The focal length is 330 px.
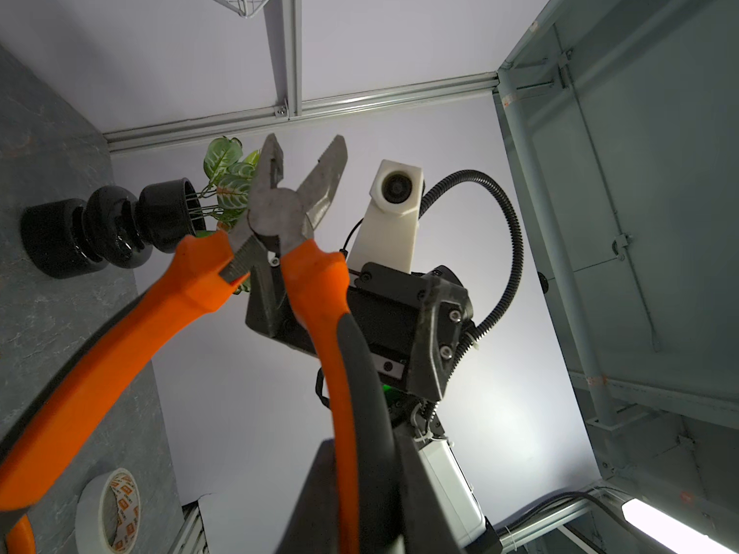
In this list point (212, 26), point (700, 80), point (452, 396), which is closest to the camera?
point (212, 26)

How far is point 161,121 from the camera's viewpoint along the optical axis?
2.150ft

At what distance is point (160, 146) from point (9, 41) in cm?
25.9

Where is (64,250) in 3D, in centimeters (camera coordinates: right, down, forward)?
(-36.2, -2.9, 37.4)

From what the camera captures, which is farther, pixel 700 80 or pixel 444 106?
pixel 700 80

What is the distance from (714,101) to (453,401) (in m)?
2.19

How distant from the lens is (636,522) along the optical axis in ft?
2.37

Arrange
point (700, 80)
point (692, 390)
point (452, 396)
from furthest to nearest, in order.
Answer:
point (692, 390) → point (700, 80) → point (452, 396)

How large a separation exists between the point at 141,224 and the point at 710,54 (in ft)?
8.58

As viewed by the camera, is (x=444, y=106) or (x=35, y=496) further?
(x=444, y=106)

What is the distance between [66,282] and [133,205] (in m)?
0.14

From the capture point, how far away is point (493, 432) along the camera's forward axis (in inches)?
30.21

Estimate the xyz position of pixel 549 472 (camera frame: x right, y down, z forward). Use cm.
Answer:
(41.7, 42.5, 79.4)

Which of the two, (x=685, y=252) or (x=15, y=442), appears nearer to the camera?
(x=15, y=442)

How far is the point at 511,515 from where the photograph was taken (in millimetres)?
765

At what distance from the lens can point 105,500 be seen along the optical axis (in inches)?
15.38

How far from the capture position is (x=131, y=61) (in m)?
0.50

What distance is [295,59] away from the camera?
0.55m

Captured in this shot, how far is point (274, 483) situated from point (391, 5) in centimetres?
86.3

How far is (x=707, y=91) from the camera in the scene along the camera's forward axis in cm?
176.2

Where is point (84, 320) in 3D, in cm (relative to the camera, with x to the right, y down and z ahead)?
(-39.0, 5.5, 43.5)

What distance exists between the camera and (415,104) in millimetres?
769

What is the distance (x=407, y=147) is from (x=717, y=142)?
2.06m
